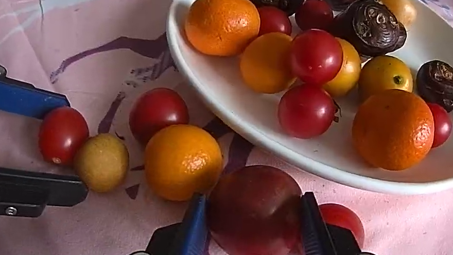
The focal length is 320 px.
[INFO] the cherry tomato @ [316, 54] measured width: 0.03 meters
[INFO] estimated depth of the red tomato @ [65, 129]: 0.14 meters
